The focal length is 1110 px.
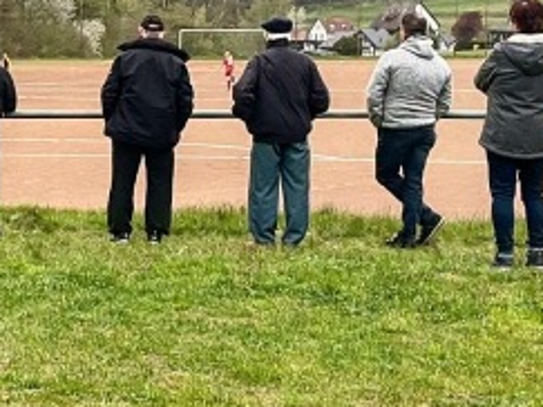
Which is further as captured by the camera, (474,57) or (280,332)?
(474,57)

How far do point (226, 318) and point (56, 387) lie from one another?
1543 millimetres

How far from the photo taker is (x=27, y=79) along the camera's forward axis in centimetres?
4515

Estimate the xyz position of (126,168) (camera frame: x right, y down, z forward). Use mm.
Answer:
(-1172, -278, 8887)

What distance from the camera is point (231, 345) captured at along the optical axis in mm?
5906

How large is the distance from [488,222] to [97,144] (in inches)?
397

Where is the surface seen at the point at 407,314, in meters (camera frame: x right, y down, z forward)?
(0.79, 0.64, 6.64)

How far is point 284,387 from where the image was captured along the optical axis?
5.26 meters

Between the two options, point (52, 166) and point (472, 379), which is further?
point (52, 166)

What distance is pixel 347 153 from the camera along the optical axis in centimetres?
1888

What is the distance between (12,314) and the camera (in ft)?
21.1

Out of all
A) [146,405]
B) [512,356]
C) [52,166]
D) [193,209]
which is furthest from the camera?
[52,166]

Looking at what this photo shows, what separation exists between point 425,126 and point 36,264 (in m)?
3.26

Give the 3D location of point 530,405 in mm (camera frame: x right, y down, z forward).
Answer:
(1144, 888, 5110)

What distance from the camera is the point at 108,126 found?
28.9 ft

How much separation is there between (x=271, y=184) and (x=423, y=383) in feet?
12.4

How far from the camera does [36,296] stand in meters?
6.83

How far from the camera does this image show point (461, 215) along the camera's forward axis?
1191cm

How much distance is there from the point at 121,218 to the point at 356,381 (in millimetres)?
4008

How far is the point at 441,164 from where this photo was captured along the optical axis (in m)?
17.1

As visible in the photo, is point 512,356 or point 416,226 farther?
point 416,226

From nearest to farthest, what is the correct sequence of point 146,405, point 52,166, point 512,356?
point 146,405
point 512,356
point 52,166

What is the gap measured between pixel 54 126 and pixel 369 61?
50370mm
